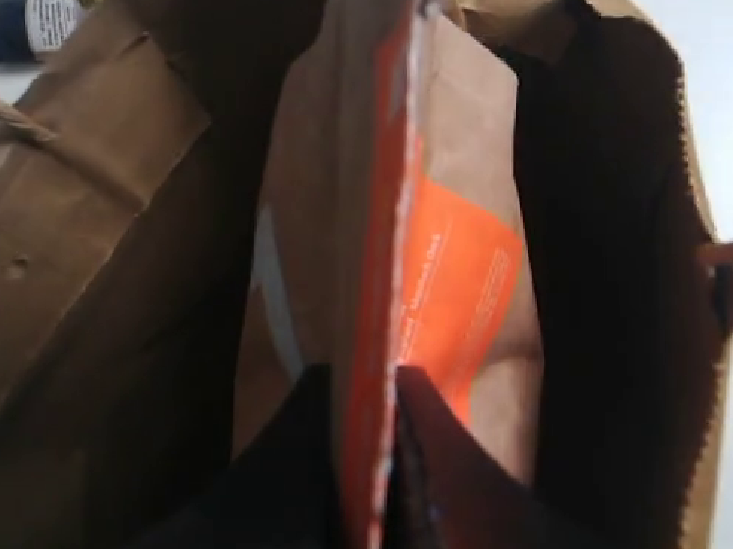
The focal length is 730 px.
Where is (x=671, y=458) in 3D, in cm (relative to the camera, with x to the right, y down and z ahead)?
(5.9, 3.6, 14.5)

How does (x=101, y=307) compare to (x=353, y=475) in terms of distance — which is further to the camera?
(x=101, y=307)

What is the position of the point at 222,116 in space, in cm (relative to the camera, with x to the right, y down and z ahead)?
(-4.7, -5.1, 23.6)

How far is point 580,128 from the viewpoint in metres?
0.202

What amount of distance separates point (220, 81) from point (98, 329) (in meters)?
0.088

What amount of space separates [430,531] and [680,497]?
8.1 centimetres

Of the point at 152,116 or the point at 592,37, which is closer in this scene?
the point at 592,37

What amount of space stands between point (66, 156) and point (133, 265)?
0.143 ft

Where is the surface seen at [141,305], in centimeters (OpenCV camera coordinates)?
(-7.5, 1.0, 24.6)

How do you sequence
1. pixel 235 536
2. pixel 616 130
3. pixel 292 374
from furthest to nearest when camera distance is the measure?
1. pixel 616 130
2. pixel 292 374
3. pixel 235 536

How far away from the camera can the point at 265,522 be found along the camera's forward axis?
71 millimetres

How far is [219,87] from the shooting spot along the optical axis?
0.751 ft

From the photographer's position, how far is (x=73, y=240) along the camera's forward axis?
0.702ft

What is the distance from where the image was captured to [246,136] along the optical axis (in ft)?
0.802

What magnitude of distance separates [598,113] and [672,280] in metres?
0.056

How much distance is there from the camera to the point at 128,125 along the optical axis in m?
0.215

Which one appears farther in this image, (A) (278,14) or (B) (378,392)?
(A) (278,14)

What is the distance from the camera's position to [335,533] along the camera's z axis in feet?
0.290

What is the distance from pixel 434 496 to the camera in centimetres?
7.7

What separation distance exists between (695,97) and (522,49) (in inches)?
12.07

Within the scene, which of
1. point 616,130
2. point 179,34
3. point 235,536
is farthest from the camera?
point 179,34

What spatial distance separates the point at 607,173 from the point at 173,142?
13.0 centimetres

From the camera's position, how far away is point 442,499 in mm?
77
